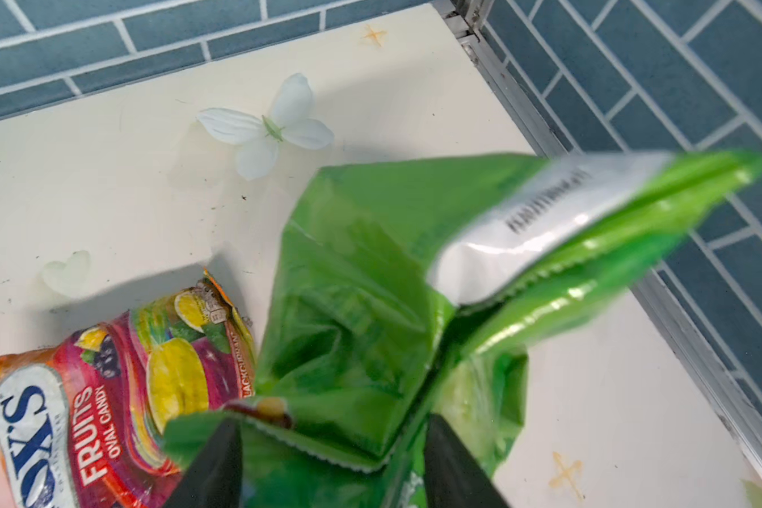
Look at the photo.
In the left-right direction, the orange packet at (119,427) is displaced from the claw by 4.1 inches left.
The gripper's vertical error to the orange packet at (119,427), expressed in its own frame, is 3.6 inches down.
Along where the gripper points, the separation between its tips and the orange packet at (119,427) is 2.8 inches.
